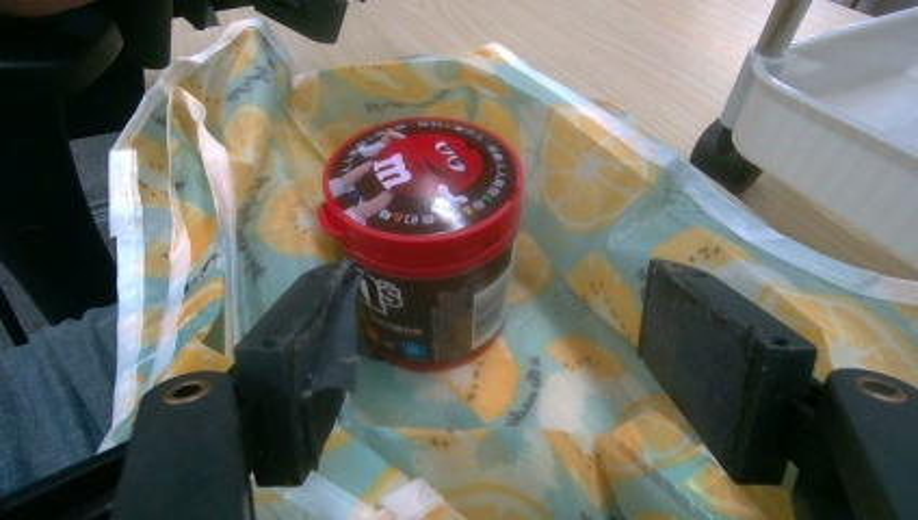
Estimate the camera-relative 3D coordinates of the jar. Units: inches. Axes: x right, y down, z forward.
(-0.3, -0.2, 5.2)
